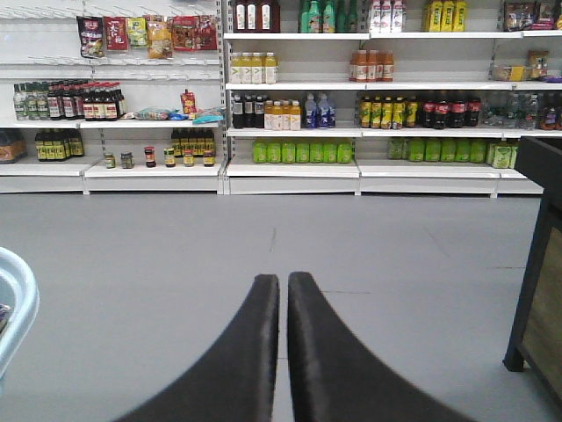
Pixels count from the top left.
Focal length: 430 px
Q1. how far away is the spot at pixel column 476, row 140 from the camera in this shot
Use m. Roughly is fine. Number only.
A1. 2.9

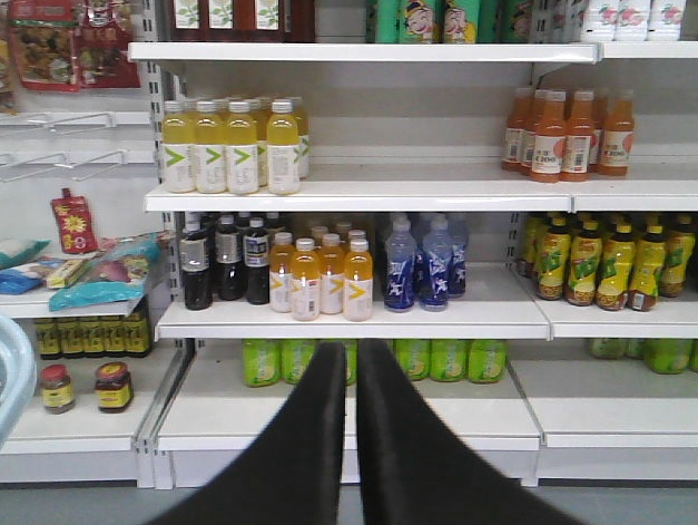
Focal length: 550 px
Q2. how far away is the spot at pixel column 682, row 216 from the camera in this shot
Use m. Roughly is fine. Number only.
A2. 1.3

